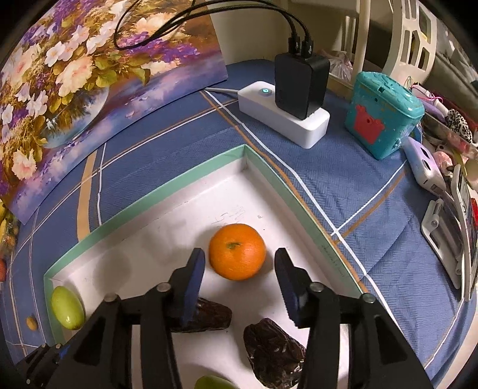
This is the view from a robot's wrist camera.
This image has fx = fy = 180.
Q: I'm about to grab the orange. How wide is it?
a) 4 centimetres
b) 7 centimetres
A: a
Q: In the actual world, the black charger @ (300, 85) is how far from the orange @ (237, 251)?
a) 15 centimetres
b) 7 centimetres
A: a
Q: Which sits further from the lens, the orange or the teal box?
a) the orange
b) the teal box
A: b
